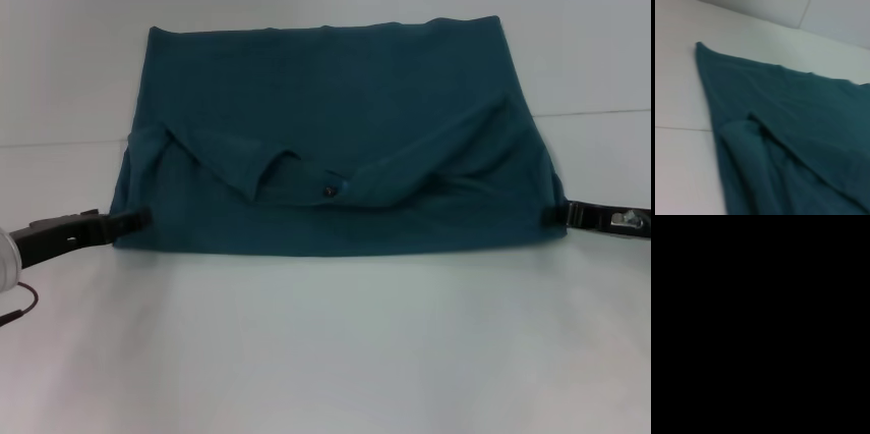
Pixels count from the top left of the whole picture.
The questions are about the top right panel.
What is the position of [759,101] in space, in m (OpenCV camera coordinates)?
(-0.005, -0.009, 0.429)

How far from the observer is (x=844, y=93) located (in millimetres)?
585

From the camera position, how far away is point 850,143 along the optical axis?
1.391 feet

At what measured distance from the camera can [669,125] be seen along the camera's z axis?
31.8 centimetres

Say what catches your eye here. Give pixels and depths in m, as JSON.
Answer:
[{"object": "cloth", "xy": [824, 116], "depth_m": 0.464}]

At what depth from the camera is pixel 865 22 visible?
39.81 inches

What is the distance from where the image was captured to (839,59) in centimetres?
81.4

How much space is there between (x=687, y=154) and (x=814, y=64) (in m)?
0.485

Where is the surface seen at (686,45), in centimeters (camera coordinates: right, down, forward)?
(-14.1, -11.6, 51.3)

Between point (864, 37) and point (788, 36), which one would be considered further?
point (864, 37)

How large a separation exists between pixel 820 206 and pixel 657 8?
544 mm

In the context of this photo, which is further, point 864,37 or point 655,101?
point 864,37

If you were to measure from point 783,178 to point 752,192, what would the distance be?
4.6cm

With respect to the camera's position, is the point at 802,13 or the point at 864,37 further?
the point at 864,37

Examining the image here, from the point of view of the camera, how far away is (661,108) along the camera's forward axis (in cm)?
33.7

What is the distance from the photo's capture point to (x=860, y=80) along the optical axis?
0.720 meters

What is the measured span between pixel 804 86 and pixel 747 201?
1.050 ft

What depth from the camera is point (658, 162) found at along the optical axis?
26.9 cm
